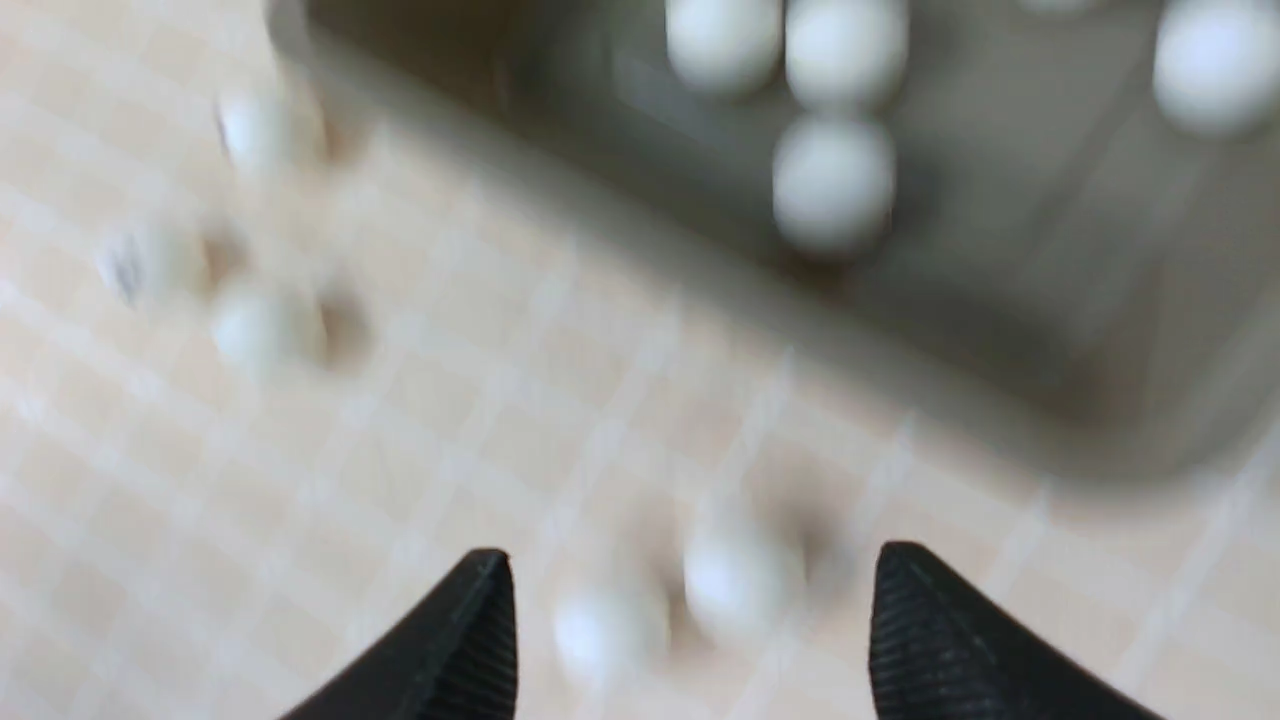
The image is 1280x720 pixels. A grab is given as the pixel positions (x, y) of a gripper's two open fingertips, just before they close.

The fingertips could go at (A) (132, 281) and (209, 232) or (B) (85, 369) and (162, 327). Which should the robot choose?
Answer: A

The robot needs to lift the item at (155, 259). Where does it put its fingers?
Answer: [[131, 209], [200, 302]]

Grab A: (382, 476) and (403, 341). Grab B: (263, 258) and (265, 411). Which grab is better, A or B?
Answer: B

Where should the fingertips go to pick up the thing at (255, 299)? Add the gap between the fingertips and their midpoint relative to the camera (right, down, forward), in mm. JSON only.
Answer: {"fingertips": [[282, 399], [304, 266]], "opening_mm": 53, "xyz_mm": [-145, -17, 360]}

